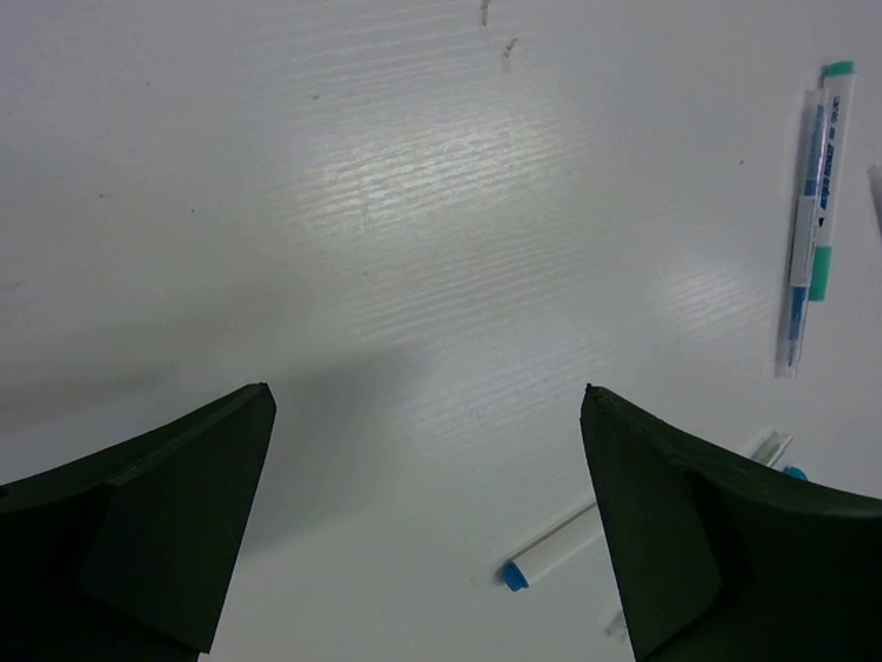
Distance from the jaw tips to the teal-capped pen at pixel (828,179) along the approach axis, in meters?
0.160 m
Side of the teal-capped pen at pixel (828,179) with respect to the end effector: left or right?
Right
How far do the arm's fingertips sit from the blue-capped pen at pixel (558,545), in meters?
0.149 m
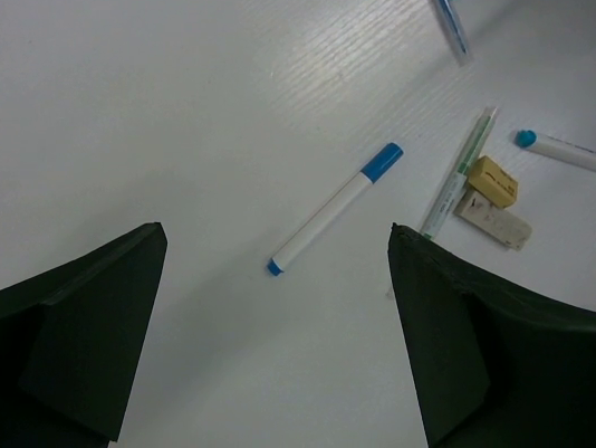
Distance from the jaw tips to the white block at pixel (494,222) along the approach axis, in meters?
0.092 m
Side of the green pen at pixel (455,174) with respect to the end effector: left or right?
Right
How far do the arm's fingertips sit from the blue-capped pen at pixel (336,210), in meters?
0.158 m
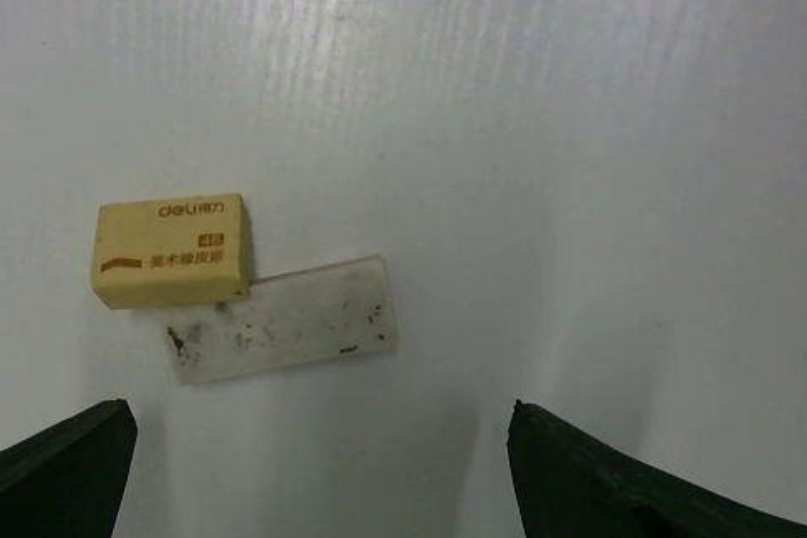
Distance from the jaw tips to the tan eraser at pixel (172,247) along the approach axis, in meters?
0.024 m
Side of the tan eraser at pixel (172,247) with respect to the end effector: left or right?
Left
